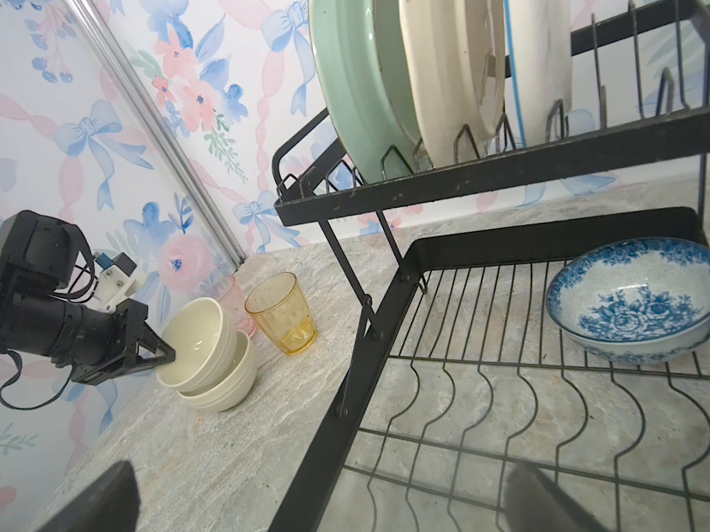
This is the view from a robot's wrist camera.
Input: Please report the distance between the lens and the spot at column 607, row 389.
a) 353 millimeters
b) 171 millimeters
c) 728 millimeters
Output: a
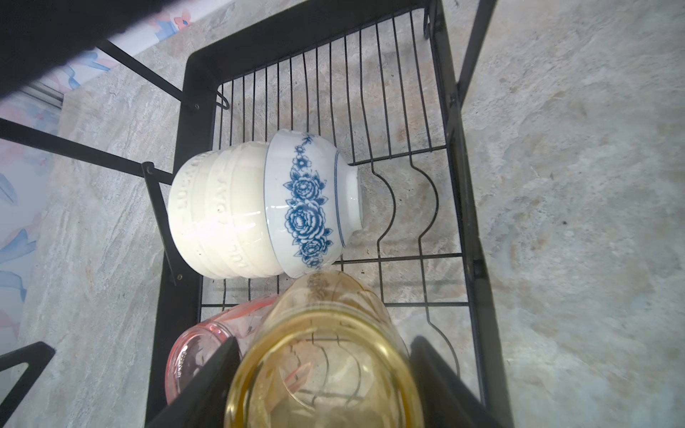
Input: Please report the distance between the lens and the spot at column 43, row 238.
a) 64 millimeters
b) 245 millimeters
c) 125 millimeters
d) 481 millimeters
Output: d
